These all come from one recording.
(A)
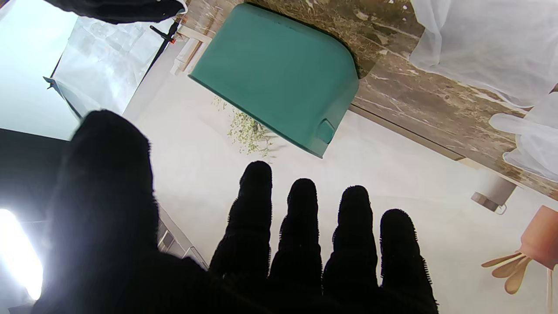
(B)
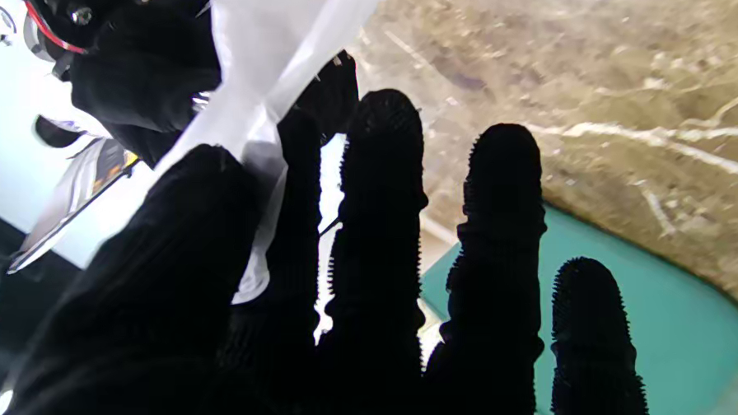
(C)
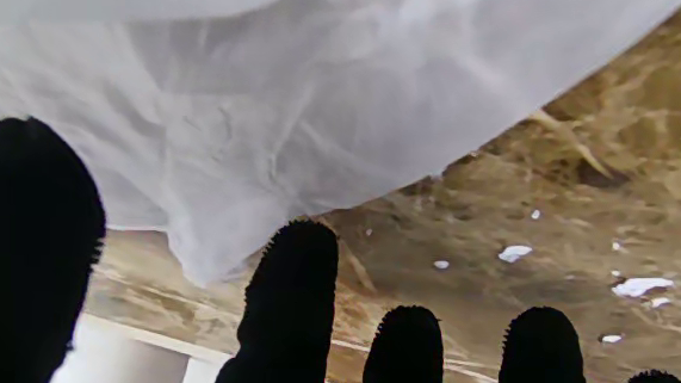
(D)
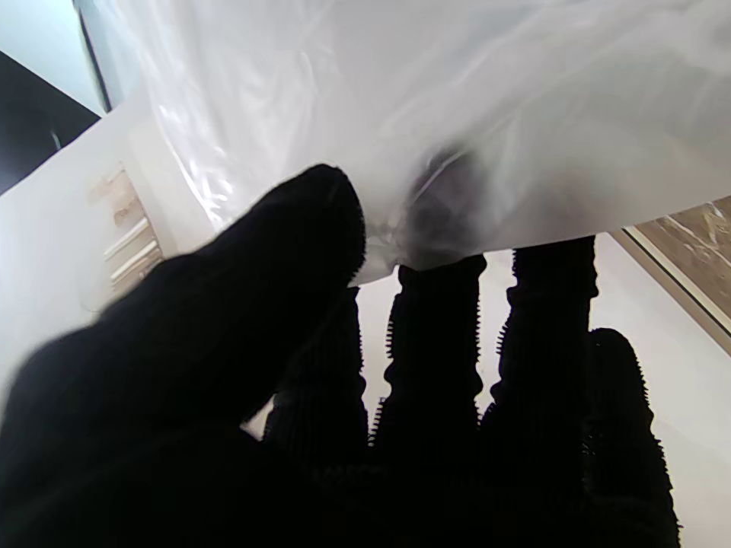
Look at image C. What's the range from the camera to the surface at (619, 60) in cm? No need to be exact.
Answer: ~11 centimeters.
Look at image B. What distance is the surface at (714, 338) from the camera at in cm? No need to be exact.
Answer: ~30 centimeters.
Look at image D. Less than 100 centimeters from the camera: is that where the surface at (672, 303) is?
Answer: Yep.
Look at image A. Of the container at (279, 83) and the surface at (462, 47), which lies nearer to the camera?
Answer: The surface at (462, 47).
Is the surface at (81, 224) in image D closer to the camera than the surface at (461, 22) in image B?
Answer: Nope.
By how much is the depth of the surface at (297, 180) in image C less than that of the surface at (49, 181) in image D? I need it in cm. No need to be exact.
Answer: 87 centimeters.
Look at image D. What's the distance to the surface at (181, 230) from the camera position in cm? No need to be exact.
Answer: ~78 centimeters.
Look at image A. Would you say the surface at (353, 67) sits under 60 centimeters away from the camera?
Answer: Yep.
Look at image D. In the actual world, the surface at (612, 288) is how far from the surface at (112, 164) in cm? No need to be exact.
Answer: ~98 centimeters.
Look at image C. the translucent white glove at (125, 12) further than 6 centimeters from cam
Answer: Yep.
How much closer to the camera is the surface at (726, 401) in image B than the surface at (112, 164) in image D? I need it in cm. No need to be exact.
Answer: 60 centimeters.
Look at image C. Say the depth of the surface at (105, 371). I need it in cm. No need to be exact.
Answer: ~36 centimeters.
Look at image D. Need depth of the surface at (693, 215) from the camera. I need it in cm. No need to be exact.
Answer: ~35 centimeters.
